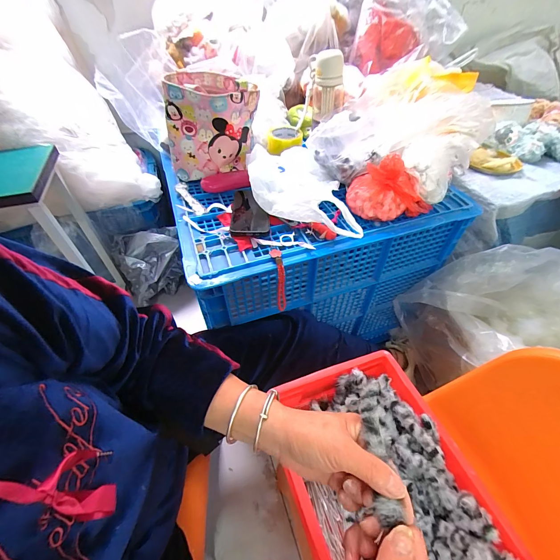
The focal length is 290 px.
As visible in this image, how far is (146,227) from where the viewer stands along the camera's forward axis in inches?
39.73

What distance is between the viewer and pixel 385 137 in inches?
22.92

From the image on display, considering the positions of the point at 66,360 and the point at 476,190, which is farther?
the point at 476,190

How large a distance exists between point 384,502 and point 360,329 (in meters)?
0.642

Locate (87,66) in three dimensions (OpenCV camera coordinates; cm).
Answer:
(-64.9, -72.1, 96.4)

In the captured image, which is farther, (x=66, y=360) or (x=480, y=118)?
(x=480, y=118)

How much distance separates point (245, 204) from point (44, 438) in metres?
0.658

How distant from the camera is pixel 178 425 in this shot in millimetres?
366

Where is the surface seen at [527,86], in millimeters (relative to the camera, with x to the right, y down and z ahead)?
(993, -779, 1148)

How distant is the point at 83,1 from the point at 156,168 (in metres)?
0.475

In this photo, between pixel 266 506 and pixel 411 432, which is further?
pixel 266 506

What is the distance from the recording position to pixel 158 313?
37.7cm

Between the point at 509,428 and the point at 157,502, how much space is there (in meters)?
0.488

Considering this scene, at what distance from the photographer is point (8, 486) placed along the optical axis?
0.167m

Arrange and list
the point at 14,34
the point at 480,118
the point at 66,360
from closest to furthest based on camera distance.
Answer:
the point at 66,360, the point at 480,118, the point at 14,34

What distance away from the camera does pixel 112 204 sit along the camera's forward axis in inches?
35.90

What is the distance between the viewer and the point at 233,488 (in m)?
0.729

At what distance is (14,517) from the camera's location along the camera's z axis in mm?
182

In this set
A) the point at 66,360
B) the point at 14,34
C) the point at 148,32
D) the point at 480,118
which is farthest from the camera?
the point at 14,34

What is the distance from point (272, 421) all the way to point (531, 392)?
0.353 metres

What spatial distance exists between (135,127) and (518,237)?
998 millimetres

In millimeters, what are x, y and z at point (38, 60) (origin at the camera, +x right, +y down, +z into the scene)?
(-627, -569, 741)

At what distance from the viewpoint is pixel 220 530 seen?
67.8 centimetres
